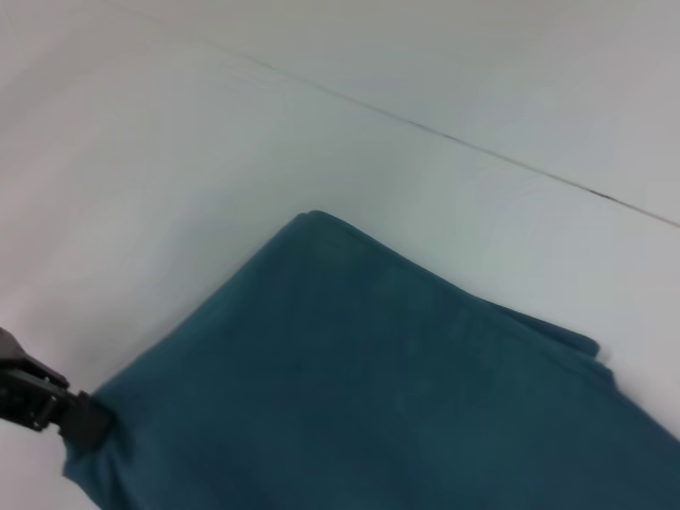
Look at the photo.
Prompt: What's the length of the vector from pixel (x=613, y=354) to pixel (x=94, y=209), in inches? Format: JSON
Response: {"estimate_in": 13}

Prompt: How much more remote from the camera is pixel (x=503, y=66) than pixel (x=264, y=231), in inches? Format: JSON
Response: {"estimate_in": 3}

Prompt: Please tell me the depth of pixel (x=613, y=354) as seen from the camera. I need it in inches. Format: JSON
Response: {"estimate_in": 14}

